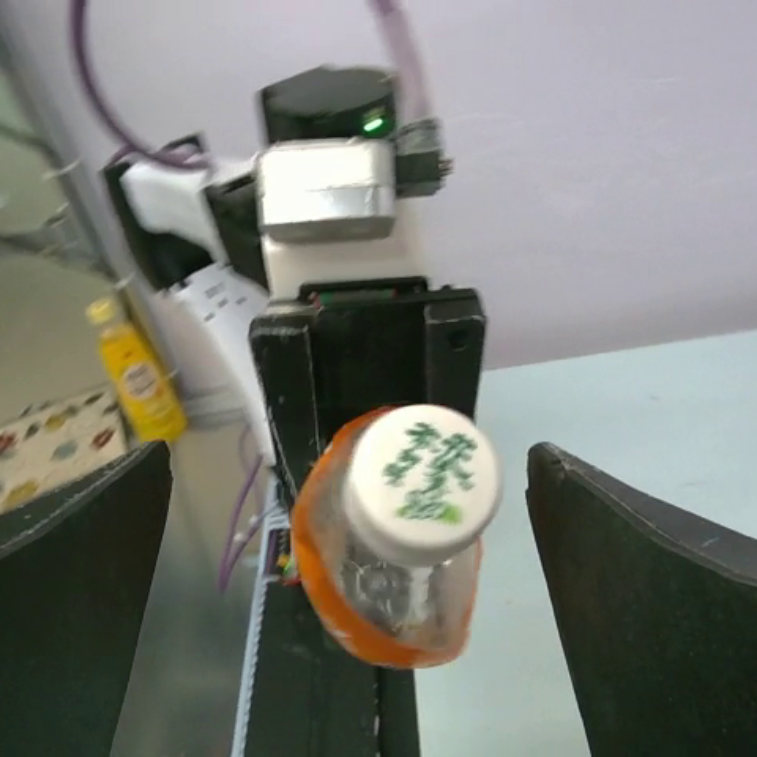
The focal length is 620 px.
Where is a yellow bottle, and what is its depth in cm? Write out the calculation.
Pixel: (150, 406)
Opposite edges: (98, 300), (168, 440)
Size in the image = sqrt((168 - 98)**2 + (440 - 300)**2) = 157 px
Actual size ~ 21.5 cm
Depth = focal length * actual size / size in the image = 620 * 21.5 / 157 = 84.9 cm
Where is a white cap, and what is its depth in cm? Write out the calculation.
Pixel: (425, 488)
Opposite edges: (422, 406), (422, 565)
Size in the image = 565 - 406 = 159 px
Actual size ~ 3.1 cm
Depth = focal length * actual size / size in the image = 620 * 3.1 / 159 = 12.1 cm
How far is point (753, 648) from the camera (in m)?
0.06
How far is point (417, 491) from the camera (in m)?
0.12
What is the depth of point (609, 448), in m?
0.71
